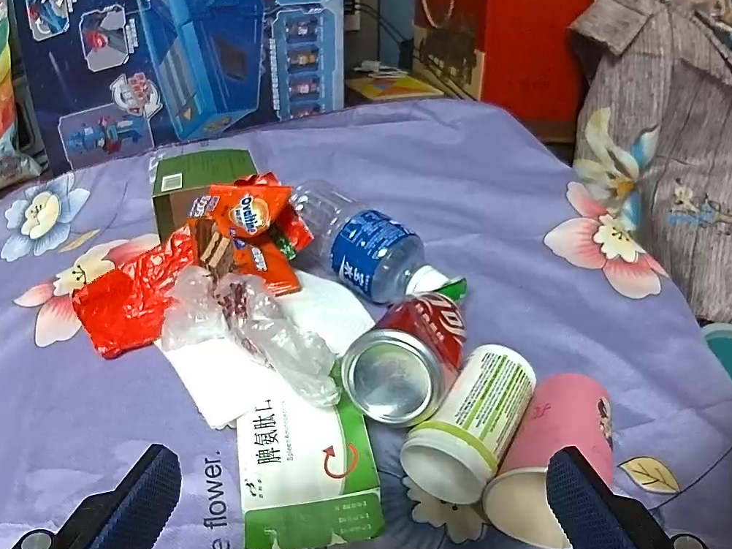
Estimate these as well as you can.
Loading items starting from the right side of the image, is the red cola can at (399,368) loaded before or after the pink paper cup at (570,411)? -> after
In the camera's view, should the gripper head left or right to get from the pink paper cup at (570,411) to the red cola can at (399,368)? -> left
